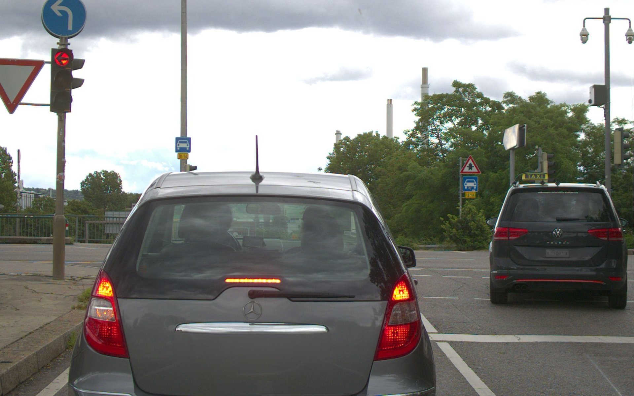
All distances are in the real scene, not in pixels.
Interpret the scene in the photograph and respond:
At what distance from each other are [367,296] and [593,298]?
979 cm

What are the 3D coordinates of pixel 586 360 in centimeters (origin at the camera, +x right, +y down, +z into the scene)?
(241, 146, 1003)

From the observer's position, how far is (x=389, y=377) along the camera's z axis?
5098mm

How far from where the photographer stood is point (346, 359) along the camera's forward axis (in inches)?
201

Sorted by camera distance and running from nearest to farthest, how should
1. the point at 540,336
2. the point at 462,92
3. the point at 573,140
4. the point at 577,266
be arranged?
the point at 540,336 → the point at 577,266 → the point at 573,140 → the point at 462,92

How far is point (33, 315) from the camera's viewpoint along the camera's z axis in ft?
37.0

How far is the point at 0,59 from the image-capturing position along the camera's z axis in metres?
15.0

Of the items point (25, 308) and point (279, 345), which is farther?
point (25, 308)

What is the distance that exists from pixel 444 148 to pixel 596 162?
20.0 m

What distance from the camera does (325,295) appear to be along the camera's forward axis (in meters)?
5.23

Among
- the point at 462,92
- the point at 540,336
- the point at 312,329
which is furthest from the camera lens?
the point at 462,92

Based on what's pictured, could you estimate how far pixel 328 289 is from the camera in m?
5.41

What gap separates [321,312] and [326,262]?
1.08 feet

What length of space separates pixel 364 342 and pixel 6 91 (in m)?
11.1

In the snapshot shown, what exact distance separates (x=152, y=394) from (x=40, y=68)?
10.8 metres

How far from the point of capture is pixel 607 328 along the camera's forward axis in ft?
41.2

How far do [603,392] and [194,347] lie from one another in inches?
172

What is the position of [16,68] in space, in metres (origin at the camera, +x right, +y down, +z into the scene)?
(-3.97, -1.66, 15.06)

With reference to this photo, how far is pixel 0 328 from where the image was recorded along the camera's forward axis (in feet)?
33.6

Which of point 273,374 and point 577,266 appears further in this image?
point 577,266

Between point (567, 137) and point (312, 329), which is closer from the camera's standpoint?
point (312, 329)

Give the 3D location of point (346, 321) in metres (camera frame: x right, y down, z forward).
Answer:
(0.14, 0.57, 5.08)

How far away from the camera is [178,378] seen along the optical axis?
5.06 metres
